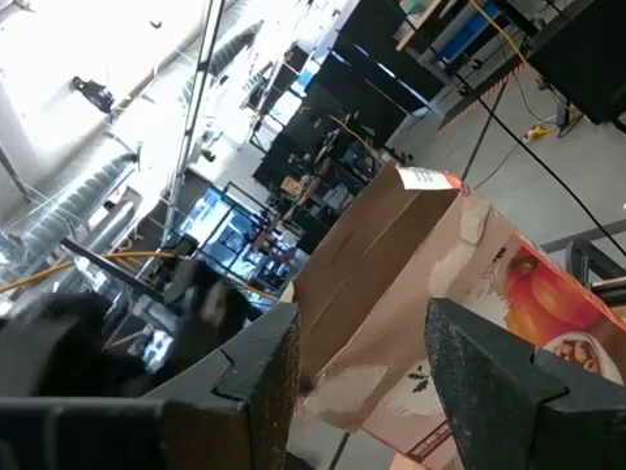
1. For this image, determine the depth of the point at 514,216.
2.44 m
2. Is the point at 549,34 farther from the camera than the point at 369,111, or is it the other way around?
The point at 369,111
3. Tell me the distance between the camera and the point at 477,172.
3.25 m
4. What depth does the camera see the point at 612,244 at?
1.65 m
5. Which one is more in the foreground, the point at 157,225 or the point at 197,372?
The point at 197,372
